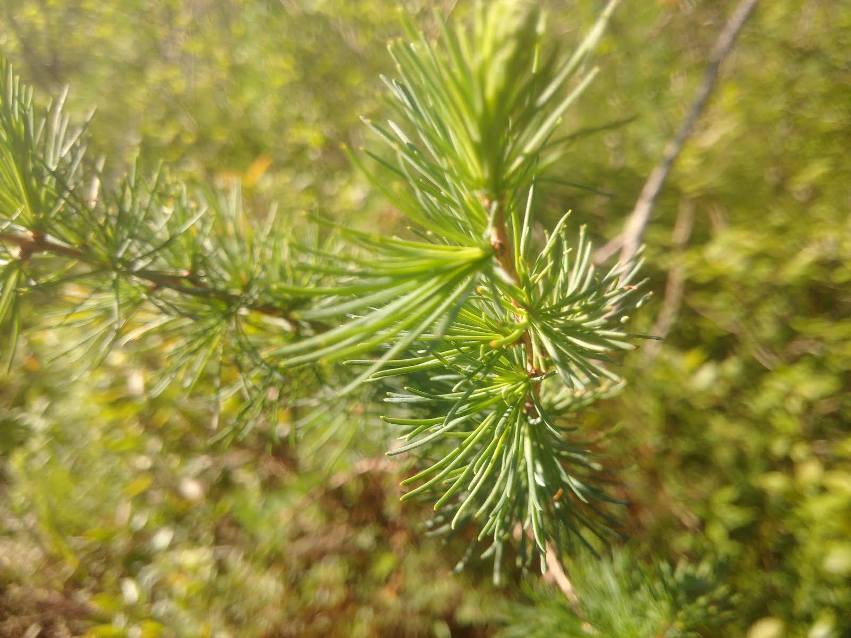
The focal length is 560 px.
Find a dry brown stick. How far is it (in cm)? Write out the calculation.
Position in the image: (672, 279)
Endpoints: (650, 359), (689, 199)
Span in the image = √((689 − 650)² + (359 − 199)²) = 165 px
True span ≈ 9.0 cm
Distance from the camera = focal length × true span / span in the image = 560 × 9.0 / 165 = 30.5 cm
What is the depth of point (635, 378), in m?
0.287
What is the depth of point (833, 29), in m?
0.289
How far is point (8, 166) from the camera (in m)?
0.157
